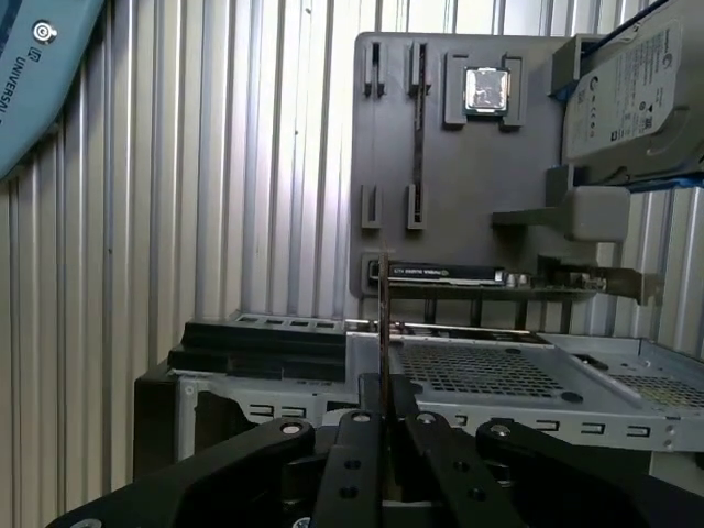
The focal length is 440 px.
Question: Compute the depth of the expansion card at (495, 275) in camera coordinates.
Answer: About 29 cm

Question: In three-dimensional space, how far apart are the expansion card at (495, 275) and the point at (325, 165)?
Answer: About 16 cm

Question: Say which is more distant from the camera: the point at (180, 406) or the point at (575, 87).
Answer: The point at (575, 87)

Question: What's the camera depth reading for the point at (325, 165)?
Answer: About 36 cm

